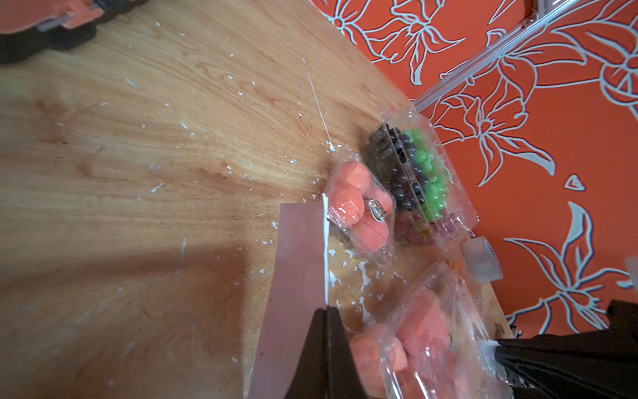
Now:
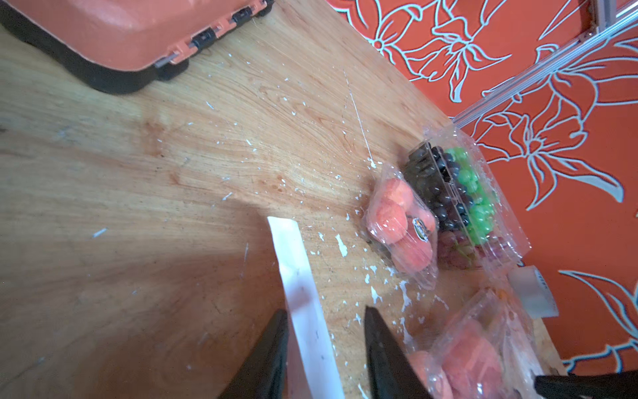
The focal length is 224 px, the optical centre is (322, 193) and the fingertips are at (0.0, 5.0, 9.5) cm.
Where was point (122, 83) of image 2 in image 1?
out of view
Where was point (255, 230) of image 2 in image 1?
[194, 224]
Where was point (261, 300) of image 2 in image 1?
[204, 298]
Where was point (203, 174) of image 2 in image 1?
[124, 163]
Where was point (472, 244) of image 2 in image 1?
[426, 221]
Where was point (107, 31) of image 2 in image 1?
out of view
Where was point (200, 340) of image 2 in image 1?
[125, 352]
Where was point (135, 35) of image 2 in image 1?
out of view
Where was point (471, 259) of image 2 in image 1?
[426, 235]
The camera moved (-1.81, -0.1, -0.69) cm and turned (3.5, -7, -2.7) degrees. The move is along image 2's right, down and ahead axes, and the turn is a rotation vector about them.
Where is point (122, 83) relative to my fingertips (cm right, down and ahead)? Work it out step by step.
In image 1: out of view, so can't triangulate
Estimated depth ≈ 12.8 cm
Right of the camera ≈ -11.5 cm
Down from the camera ≈ -5.9 cm
From the fingertips = (right, down, depth) - fingertips = (-11.5, -5.9, 12.8) - (0.0, 5.0, 9.5) = (-11.5, -10.9, 3.3) cm
Between the fingers? no
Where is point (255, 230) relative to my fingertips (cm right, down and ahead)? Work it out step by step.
In image 1: (194, 224)
Lens distortion: small
Without the rotation = (194, 224) rotated by (-3.5, 7, 2.7) degrees = (226, 231)
Shift in x = 226 - 255 = -29 px
Pixels from centre = 226 - 322 = -96 px
Depth = (focal length · move right - pixels from centre · move ahead) / shift = (224 · (-1.81) - (-96) · (-0.69)) / (-29) = (-405.44 - 66.24) / (-29) = -471.68 / (-29) = 16.3 cm
Right of the camera = (x - centre x) · depth / focal length = (255 - 322) · 16.3 / 224 = -4.9 cm
Down from the camera = (y - centre y) · depth / focal length = (230 - 193) · 16.3 / 224 = 2.7 cm
From the fingertips = (right, down, depth) - fingertips = (-4.9, 2.7, 16.3) - (0.0, 5.0, 9.5) = (-4.9, -2.3, 6.8) cm
Between the fingers? no
